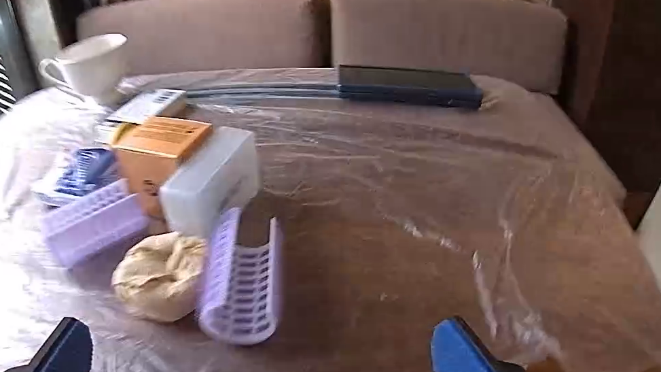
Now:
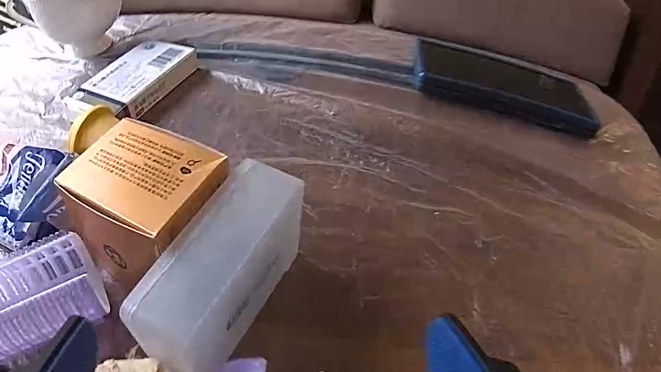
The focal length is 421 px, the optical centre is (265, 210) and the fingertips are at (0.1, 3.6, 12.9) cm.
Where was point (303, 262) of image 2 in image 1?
[263, 192]
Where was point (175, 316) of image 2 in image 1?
[188, 187]
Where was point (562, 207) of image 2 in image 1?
[449, 148]
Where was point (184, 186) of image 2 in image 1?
[189, 137]
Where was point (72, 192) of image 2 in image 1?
[124, 149]
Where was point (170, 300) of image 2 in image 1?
[185, 182]
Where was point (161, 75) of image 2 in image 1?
[163, 107]
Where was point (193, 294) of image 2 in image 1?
[198, 177]
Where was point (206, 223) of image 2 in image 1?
[202, 152]
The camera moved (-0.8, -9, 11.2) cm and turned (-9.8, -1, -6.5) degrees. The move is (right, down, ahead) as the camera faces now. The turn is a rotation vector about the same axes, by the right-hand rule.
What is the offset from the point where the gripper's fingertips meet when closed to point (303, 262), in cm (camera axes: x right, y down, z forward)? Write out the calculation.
Match in image 1: (263, 192)
Lens distortion: small
With the camera's turn undone = (263, 192) rotated by (9.8, 1, 6.5) degrees = (277, 119)
Shift in y = 119 - 262 = -143 px
Pixels from centre = 119 - 210 = -91 px
Depth = (focal length × move down - pixels from centre × move ahead) / shift = (421 × (-9) - (-91) × 11.2) / (-143) = (-3789 - (-1019.2)) / (-143) = -2769.8 / (-143) = 19.4 cm
Right of the camera = (x - centre x) × depth / focal length = (303 - 265) × 19.4 / 421 = 1.8 cm
Down from the camera = (y - centre y) × depth / focal length = (262 - 210) × 19.4 / 421 = 2.4 cm
From the fingertips = (right, down, depth) - fingertips = (1.8, 2.4, 19.4) - (0.1, 3.6, 12.9) = (1.7, -1.2, 6.5) cm
Would closing now pinch that exact spot? no
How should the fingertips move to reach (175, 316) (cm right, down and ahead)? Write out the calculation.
Match in image 1: (188, 187)
Lens distortion: small
With the camera's turn undone = (188, 187) rotated by (9.8, 1, 6.5) degrees = (201, 105)
Shift in y = 105 - 316 = -211 px
Pixels from centre = 105 - 210 = -105 px
Depth = (focal length × move down - pixels from centre × move ahead) / shift = (421 × (-9) - (-105) × 11.2) / (-211) = (-3789 - (-1176)) / (-211) = -2613 / (-211) = 12.4 cm
Right of the camera = (x - centre x) × depth / focal length = (175 - 265) × 12.4 / 421 = -2.7 cm
Down from the camera = (y - centre y) × depth / focal length = (316 - 210) × 12.4 / 421 = 3.1 cm
From the fingertips = (right, down, depth) - fingertips = (-2.7, 3.1, 12.4) - (0.1, 3.6, 12.9) = (-2.8, -0.5, -0.5) cm
Would closing now pinch that exact spot? maybe
